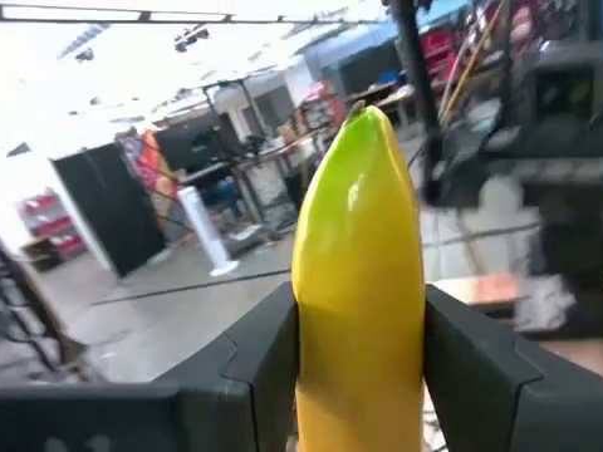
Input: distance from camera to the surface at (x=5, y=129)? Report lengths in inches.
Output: That's 174.9 in.
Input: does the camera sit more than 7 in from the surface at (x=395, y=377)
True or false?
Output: False.
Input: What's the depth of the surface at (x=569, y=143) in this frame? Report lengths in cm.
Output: About 26.1 cm.
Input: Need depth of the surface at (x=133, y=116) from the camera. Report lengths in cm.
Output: The depth is 496.2 cm.
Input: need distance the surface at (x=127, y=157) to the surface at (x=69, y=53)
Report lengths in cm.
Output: Around 121.9 cm, point to point.
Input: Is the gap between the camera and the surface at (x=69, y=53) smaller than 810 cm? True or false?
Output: True.
